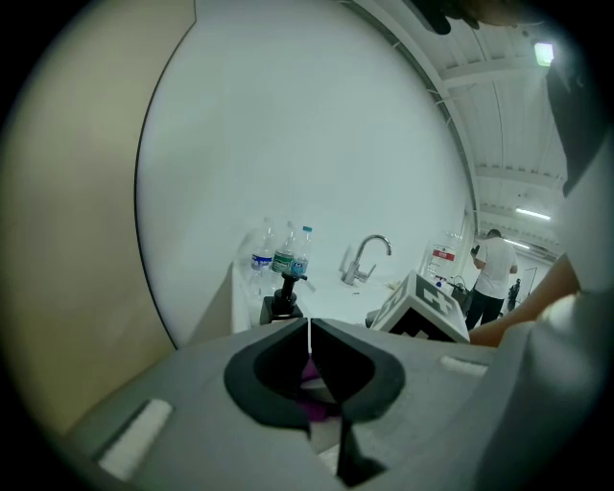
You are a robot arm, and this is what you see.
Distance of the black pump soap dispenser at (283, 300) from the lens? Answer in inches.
10.3 inches

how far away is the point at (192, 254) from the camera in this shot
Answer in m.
0.407 metres

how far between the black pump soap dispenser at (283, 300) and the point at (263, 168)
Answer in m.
0.423 metres

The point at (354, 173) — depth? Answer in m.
0.610 metres

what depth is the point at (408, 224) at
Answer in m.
0.927 metres

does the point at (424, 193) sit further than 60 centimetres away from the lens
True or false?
True

